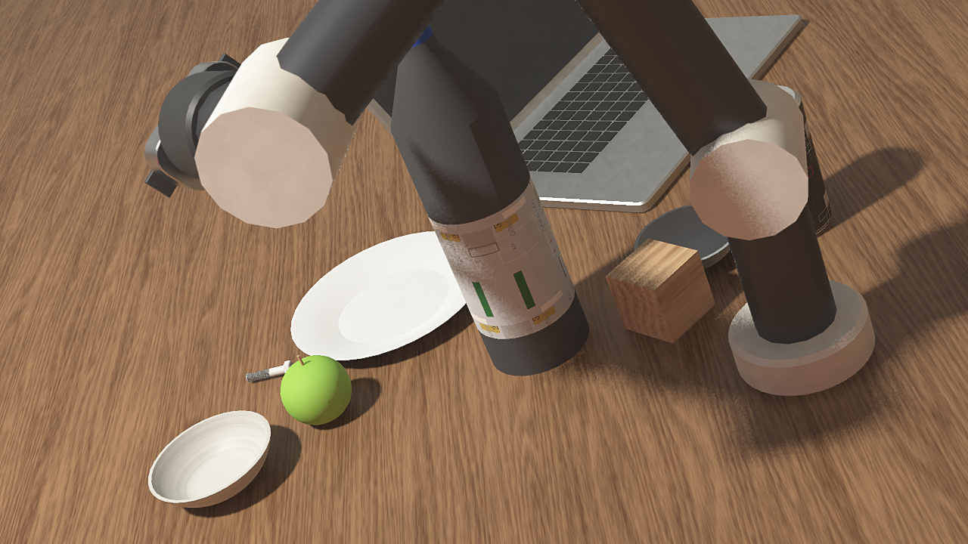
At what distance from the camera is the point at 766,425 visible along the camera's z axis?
106.0cm

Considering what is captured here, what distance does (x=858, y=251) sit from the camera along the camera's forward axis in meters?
1.194

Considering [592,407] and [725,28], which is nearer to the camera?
[592,407]

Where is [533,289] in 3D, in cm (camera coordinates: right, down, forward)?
(4.0, 1.4, 117.0)

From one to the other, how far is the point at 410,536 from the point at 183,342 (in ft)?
1.506

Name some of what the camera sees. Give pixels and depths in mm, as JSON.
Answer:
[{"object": "cube", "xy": [661, 290], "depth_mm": 1156}, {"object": "bottle", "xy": [485, 211], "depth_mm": 1127}]

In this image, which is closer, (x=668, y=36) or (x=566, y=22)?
(x=668, y=36)

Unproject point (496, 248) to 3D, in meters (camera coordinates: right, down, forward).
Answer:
(0.010, -0.018, 1.145)

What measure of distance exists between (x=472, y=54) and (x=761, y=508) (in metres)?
0.730

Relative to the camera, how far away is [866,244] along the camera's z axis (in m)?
1.198

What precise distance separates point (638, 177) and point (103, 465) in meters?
0.562

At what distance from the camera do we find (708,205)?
996mm

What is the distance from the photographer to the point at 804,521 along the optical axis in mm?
969

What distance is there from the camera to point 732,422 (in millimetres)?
1075

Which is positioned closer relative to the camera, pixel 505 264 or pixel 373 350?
pixel 505 264

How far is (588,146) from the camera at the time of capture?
1476 millimetres

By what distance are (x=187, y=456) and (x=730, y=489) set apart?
492mm

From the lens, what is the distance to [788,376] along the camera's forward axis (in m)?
1.060
